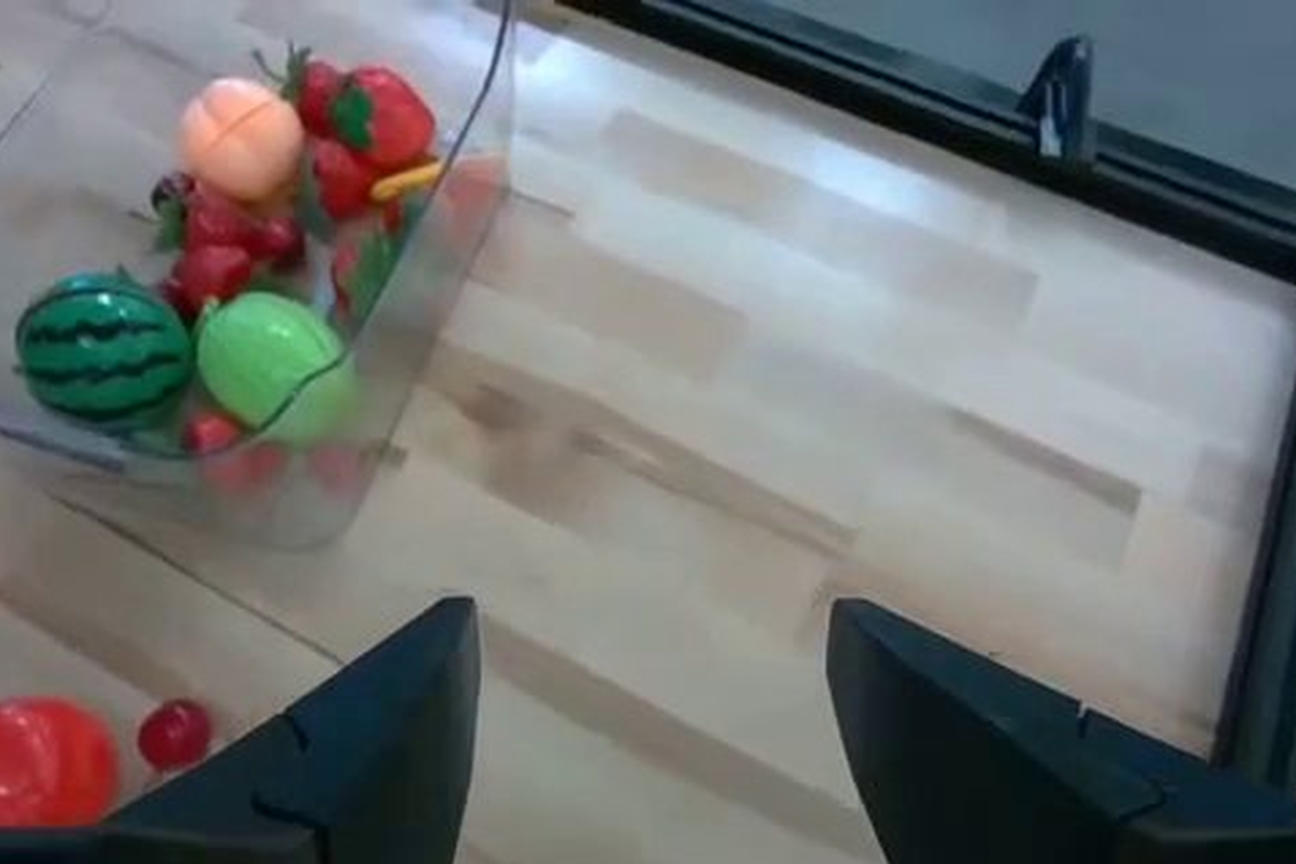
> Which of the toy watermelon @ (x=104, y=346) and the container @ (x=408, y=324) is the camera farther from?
The container
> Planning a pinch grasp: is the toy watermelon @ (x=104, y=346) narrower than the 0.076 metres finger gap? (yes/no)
Yes
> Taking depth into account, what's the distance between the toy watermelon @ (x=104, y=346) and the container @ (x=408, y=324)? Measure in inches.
About 4.5 inches
